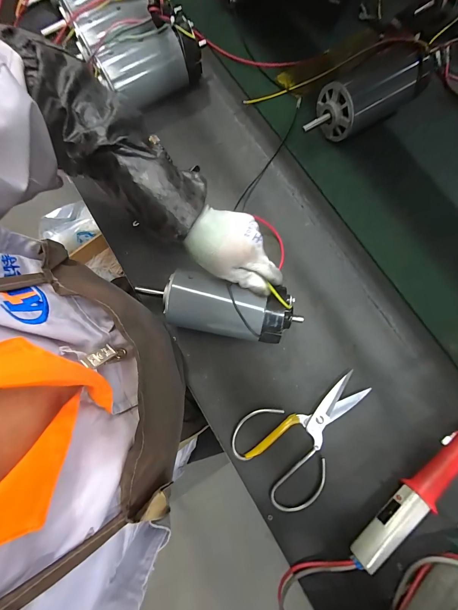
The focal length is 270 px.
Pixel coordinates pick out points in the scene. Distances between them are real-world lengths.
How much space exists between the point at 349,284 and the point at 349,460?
24.9cm

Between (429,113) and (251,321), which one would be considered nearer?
(251,321)

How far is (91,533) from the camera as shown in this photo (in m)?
0.165

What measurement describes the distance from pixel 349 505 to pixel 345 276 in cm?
31.4

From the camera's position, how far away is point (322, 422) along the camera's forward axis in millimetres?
365

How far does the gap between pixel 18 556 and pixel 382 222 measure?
1.760ft

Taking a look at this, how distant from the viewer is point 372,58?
1.366 feet

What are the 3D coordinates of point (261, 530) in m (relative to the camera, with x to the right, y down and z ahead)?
(0.112, 0.771, 0.907)

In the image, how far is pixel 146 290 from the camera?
37.4 cm

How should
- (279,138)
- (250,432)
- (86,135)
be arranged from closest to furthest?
(86,135) < (250,432) < (279,138)

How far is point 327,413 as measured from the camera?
1.207ft

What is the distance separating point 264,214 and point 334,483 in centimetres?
40.3

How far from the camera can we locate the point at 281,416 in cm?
37.6

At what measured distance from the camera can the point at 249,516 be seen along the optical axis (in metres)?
0.952

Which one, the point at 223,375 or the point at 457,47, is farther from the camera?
the point at 457,47

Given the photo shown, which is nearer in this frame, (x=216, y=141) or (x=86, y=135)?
(x=86, y=135)

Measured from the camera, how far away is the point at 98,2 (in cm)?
42.7

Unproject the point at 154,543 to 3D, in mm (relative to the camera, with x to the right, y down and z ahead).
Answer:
(-63, 200, 222)

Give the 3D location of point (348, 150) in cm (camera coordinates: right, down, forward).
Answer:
(20.6, -26.7, 45.8)

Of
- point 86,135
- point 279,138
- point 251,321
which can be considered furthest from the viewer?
point 279,138

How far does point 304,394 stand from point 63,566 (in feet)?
1.013

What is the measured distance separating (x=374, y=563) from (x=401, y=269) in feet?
1.260

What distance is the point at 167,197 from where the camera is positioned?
0.282 meters
